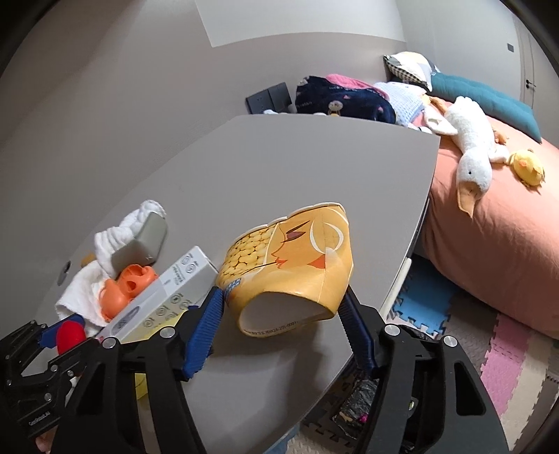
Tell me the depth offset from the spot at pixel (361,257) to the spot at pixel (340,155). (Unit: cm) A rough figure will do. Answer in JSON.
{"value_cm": 10}
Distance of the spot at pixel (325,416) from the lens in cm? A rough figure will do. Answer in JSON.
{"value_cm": 55}
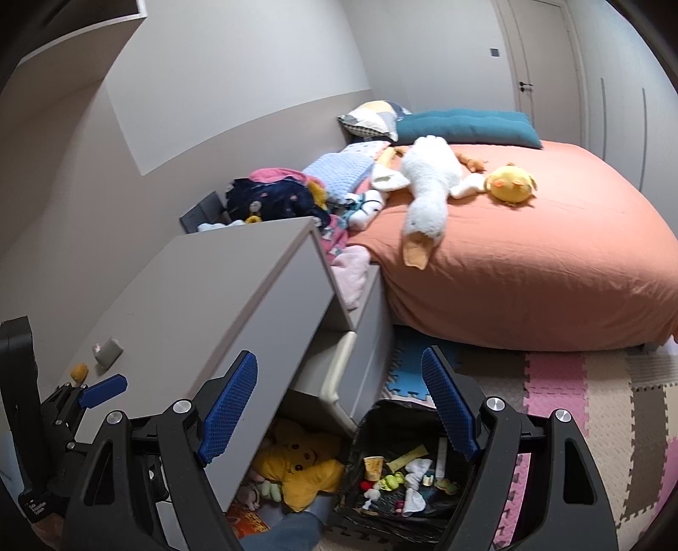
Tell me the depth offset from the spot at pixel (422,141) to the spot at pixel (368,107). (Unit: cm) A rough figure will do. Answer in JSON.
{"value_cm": 56}
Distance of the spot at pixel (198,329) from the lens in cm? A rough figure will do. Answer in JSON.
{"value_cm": 30}
